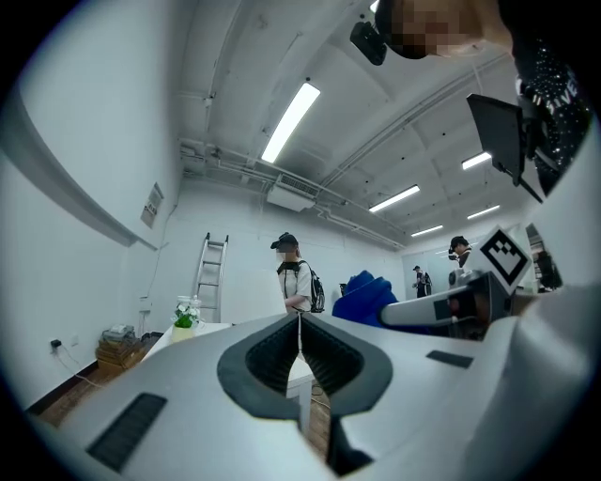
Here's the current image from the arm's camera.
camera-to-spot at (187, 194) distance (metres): 2.34
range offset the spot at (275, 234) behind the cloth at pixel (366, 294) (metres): 2.99
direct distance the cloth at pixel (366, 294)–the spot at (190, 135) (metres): 2.97
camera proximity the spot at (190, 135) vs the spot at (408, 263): spot at (190, 135)
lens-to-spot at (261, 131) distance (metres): 1.78
